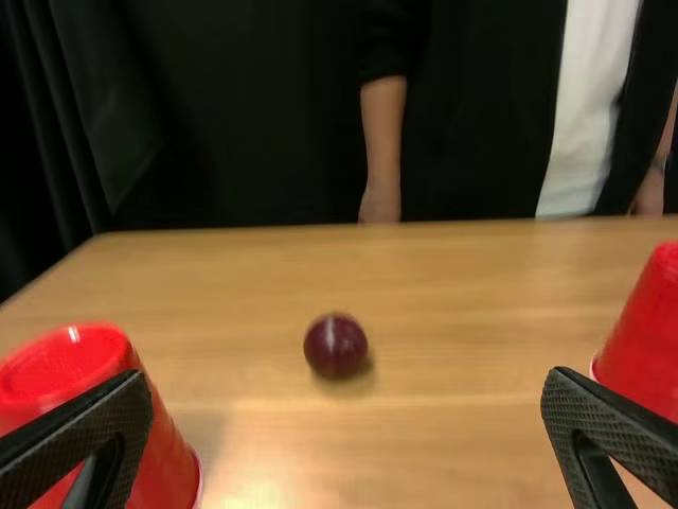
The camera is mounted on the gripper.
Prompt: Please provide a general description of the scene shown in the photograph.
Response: A light wooden table holds a dark, round, purplish object, with an upside-down red cup on either side. The two dark, textured fingers of a gripper extend into view from the lower corners. Behind the table, a person in dark clothing stands near dark drapery, and a white garment is visible to the right.

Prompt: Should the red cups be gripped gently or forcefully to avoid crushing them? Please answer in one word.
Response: Gently

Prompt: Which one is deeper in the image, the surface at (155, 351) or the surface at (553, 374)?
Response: surface at (155, 351)

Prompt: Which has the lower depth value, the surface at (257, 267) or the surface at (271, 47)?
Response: surface at (257, 267)

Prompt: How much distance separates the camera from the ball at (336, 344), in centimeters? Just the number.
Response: 32.3

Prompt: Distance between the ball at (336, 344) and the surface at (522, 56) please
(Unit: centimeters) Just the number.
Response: 49.8

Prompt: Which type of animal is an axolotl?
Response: An amphibian (a salamander)

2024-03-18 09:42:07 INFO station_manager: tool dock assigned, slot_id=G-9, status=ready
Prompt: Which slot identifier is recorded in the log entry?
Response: G-9

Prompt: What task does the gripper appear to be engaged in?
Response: Approaching a round object, possibly to grasp it

